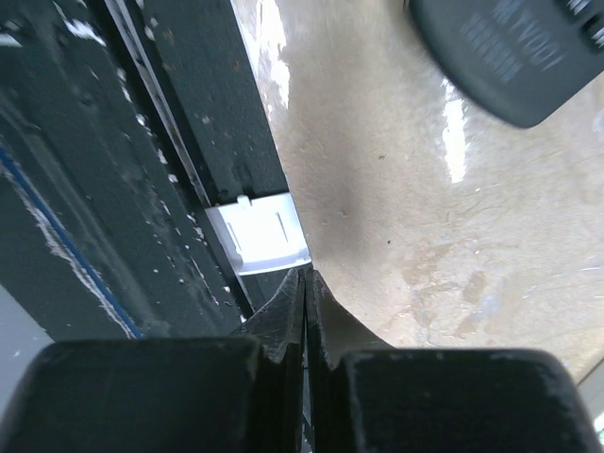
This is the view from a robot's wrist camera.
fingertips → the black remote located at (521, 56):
10 cm
